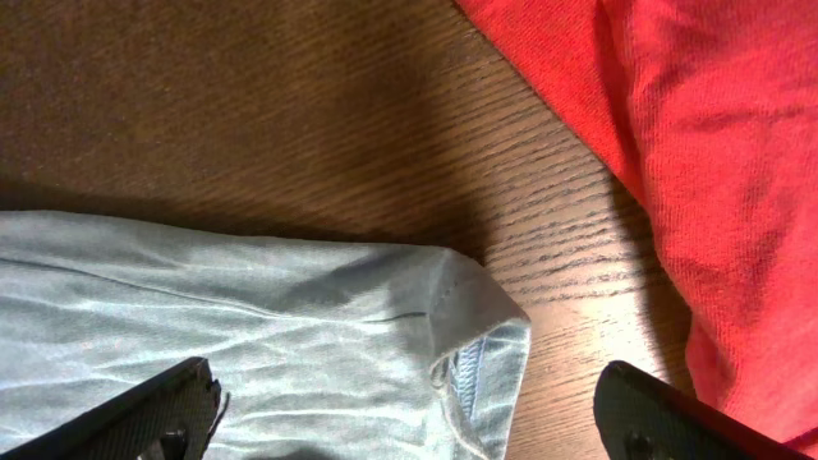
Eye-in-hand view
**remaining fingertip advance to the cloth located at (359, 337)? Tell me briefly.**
About 38 mm, forward only.

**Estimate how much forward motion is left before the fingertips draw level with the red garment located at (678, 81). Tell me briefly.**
Approx. 28 mm.

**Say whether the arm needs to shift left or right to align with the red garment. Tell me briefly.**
From what I can see, right.

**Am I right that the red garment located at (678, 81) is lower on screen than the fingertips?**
No.

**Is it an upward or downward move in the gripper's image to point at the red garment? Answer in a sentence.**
Shift up, then it points at the red garment.

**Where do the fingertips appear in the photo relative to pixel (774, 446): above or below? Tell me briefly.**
In the photo, the fingertips are above pixel (774, 446).

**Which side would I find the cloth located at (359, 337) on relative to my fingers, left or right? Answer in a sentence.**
For the cloth located at (359, 337), it's left.

